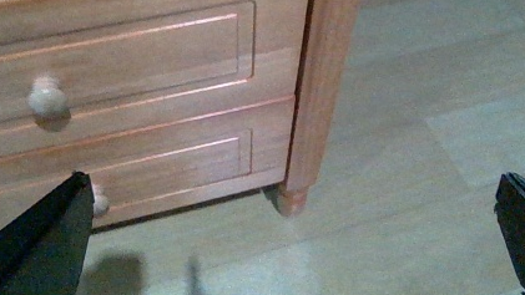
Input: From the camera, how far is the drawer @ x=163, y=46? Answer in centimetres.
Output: 33.5 centimetres
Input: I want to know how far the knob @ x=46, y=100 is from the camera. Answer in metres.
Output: 0.327 metres
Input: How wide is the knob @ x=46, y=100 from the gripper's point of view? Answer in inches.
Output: 0.9 inches
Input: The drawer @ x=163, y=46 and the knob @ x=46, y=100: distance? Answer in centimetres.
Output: 8.5 centimetres
